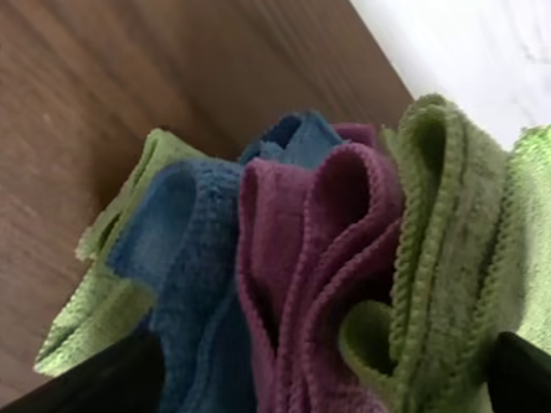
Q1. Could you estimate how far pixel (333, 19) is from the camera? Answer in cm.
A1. 24.8 centimeters

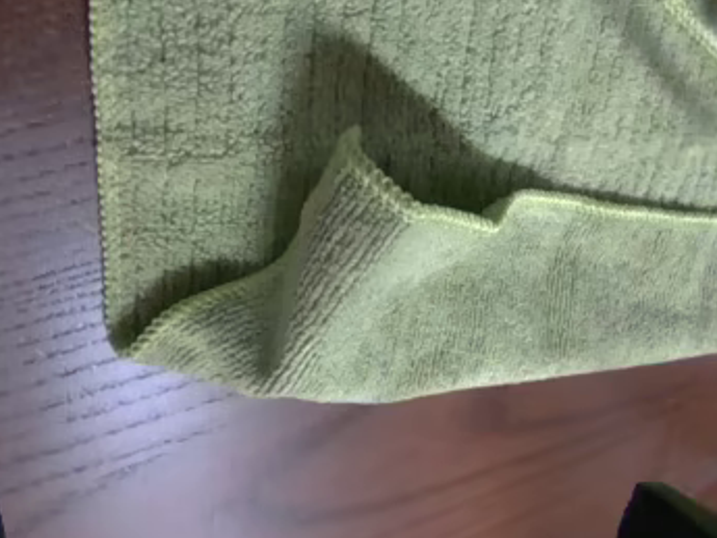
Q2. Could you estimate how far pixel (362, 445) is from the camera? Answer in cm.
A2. 24.0 centimeters

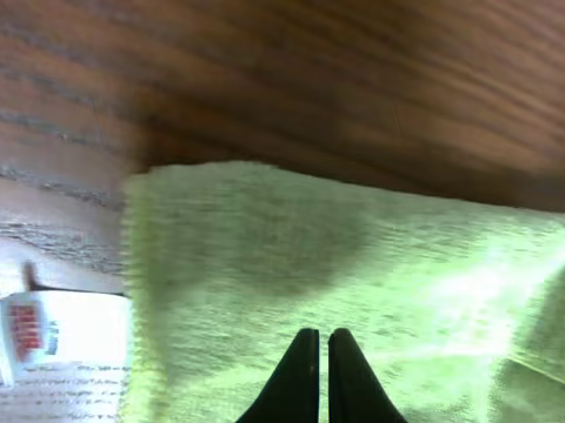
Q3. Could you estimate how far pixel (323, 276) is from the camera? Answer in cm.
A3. 11.6 centimeters

